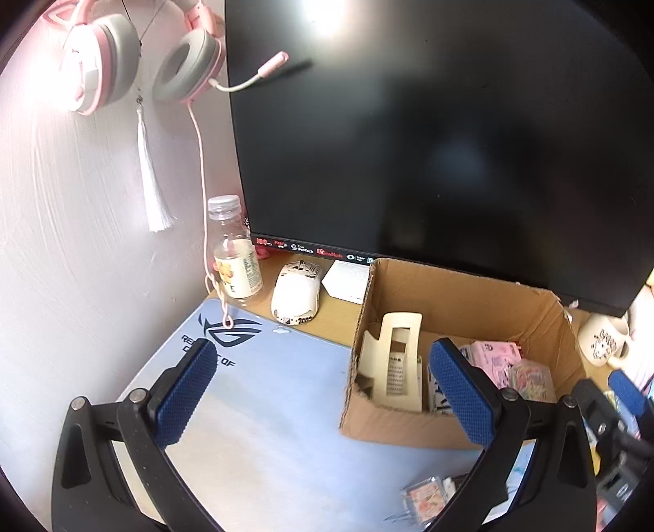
> Where in 3D space is the white mouse, relative to the camera? Use the camera axes x right, y up, z backward and give the answer in centimeters.
-3.7, -4.5, -31.7
> Roughly where is the bottle relative to the camera, in centimeters? Use x right, y up, z backward for the axes and give x, y, z.
-11.0, 1.8, -30.1
> Give three numbers, x, y, z, in centimeters: the position of the big black monitor relative to the camera, with axes x right, y up, z backward.
12.7, 10.5, -15.4
